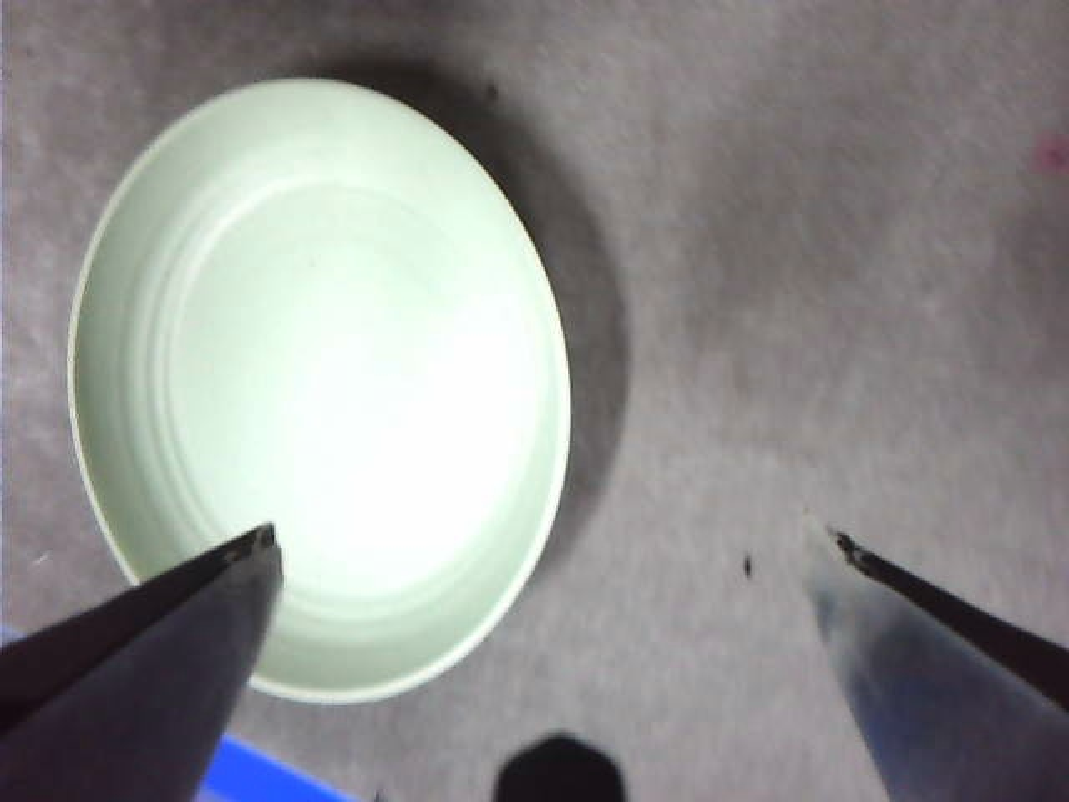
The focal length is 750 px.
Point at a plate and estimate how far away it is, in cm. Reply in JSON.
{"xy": [316, 385], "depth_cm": 27.3}
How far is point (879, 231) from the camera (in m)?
0.207
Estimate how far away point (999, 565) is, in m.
0.202
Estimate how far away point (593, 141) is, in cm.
23.4
